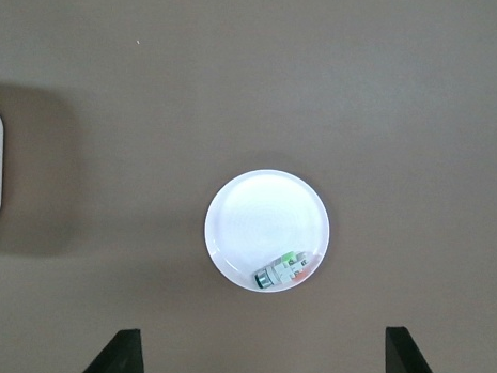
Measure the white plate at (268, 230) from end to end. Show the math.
Physical span ≈ 18.5 cm
Endpoints: (204, 231), (329, 231)
Span in pixels = 329 − 204 = 125 px
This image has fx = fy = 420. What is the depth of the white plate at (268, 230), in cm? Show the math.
Depth = focal length × physical span / span in pixels = 420 × 18.5 / 125 = 62.2 cm
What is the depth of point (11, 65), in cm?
60.1
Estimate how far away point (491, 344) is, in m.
0.65
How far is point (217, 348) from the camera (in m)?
0.65
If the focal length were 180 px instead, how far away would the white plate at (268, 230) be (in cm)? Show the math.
Depth = focal length × physical span / span in pixels = 180 × 18.5 / 125 = 26.6 cm
